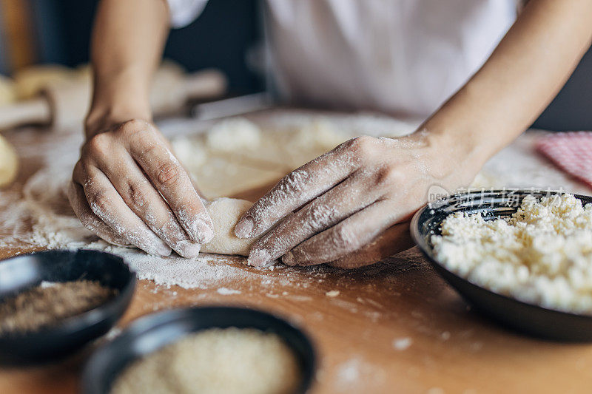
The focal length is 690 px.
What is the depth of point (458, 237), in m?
0.383
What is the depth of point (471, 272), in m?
0.347
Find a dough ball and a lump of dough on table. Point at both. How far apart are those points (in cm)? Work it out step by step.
Dough ball: pixel (38, 79), depth ≈ 98.9 cm
Lump of dough on table: pixel (226, 227), depth ≈ 44.6 cm
Difference in the image plane ≈ 37.6 cm
Depth difference = 98.9 - 44.6 = 54.3 cm
Straight-line distance = sqrt(difference in the image plane^2 + depth difference^2) = sqrt(37.6^2 + 54.3^2) = 66.0 cm
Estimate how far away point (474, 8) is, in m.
0.688
